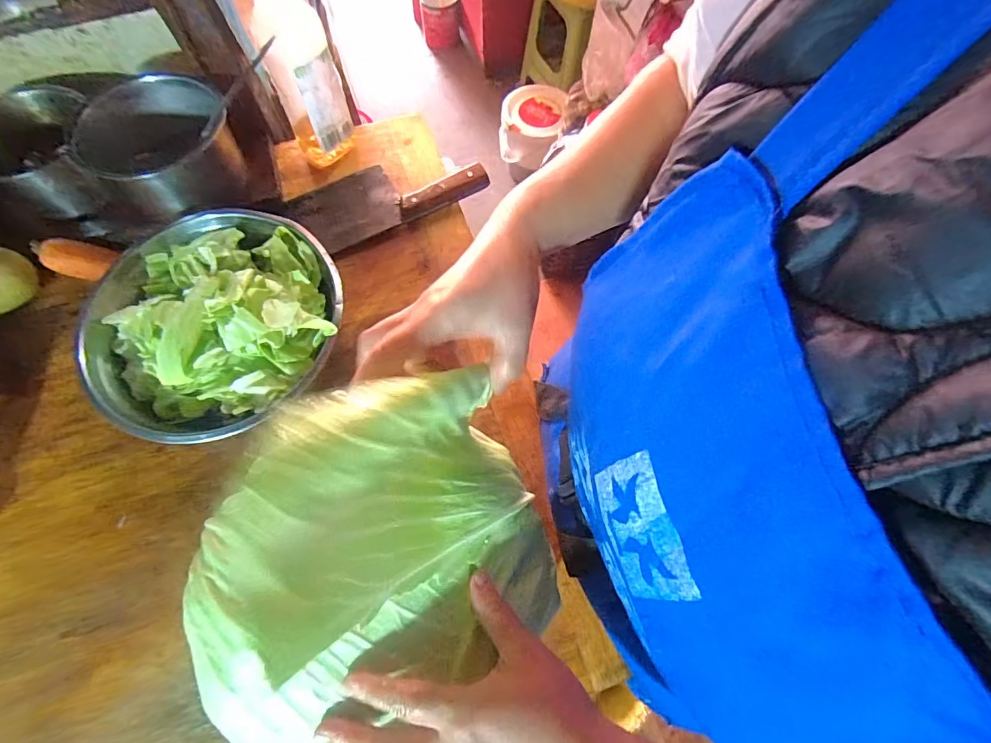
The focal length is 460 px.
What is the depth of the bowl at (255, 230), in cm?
45.5
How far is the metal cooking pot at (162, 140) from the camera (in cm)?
51.3
